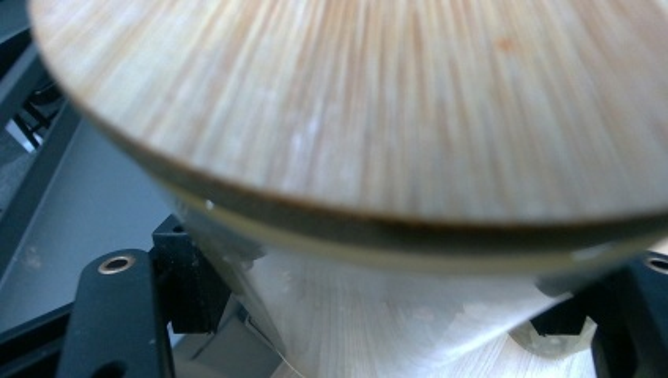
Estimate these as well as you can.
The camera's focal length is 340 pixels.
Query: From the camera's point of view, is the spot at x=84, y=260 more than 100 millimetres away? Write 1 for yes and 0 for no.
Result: 1
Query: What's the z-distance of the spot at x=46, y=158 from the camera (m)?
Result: 0.254 metres
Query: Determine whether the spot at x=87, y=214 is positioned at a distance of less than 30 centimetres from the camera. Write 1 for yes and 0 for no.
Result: 1
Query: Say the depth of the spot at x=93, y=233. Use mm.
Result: 224 millimetres
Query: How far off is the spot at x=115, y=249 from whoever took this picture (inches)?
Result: 8.5 inches
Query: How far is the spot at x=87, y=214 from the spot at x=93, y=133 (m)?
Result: 0.087 metres
